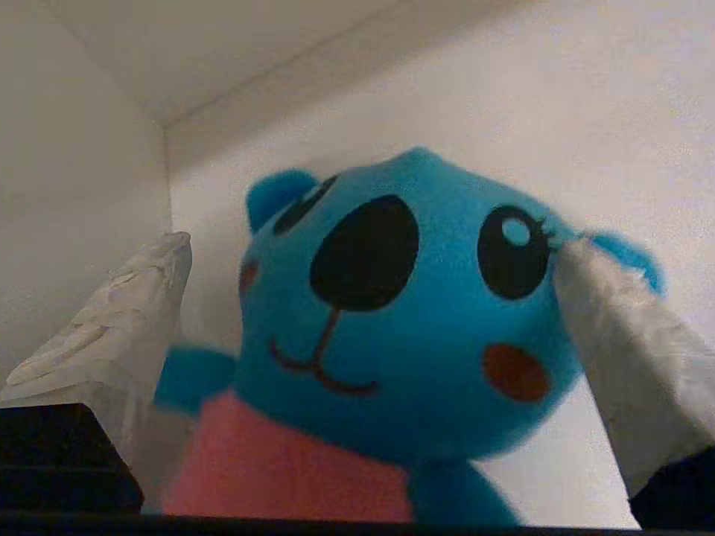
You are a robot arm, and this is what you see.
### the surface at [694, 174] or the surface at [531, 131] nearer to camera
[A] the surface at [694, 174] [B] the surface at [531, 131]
[A] the surface at [694, 174]

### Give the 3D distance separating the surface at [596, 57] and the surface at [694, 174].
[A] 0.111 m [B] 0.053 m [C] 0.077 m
[C] 0.077 m

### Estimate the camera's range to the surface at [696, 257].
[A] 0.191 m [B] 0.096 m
[A] 0.191 m

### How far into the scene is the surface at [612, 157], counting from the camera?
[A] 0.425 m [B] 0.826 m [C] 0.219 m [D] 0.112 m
[C] 0.219 m

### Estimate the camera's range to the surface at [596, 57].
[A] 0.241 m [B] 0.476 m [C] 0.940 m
[A] 0.241 m

